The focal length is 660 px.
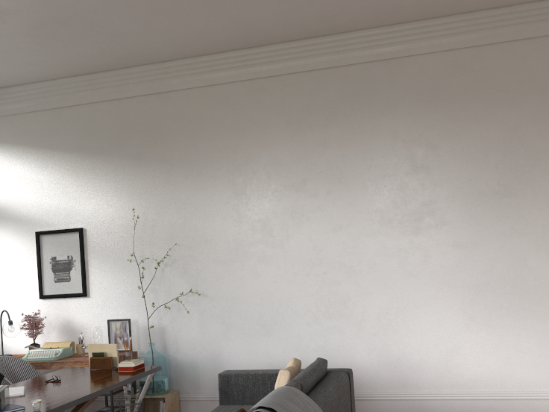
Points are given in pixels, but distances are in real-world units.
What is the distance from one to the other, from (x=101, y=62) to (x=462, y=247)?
4.38 meters

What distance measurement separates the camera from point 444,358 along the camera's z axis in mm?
6630

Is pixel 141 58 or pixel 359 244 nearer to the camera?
pixel 359 244

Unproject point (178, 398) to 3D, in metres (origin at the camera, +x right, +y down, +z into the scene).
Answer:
(-1.06, 2.14, 7.19)

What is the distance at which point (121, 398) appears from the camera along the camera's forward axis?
7469 mm

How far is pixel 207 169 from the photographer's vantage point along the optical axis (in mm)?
7396

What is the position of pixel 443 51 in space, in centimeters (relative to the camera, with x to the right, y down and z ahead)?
(169, -155, 684)

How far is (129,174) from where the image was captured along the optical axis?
7633 mm

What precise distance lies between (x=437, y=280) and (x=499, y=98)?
1.88 meters

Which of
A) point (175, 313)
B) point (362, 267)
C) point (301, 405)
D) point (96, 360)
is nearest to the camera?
point (301, 405)

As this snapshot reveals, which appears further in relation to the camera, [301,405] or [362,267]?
[362,267]

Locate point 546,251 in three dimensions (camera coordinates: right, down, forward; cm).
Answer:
(262, 44, 647)

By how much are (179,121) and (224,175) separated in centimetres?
83

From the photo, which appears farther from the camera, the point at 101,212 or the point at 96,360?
the point at 101,212

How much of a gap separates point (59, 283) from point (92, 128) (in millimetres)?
1883

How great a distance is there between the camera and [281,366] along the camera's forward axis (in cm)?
704

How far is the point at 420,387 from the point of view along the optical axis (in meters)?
6.67

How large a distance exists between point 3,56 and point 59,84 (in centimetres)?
97

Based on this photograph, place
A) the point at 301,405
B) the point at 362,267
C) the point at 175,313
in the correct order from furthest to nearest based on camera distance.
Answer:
the point at 175,313 > the point at 362,267 > the point at 301,405

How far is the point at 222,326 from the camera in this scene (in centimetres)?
723

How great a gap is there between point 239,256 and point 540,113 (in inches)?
132

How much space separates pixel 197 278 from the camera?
7.34m

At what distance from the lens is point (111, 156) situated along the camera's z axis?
771 centimetres
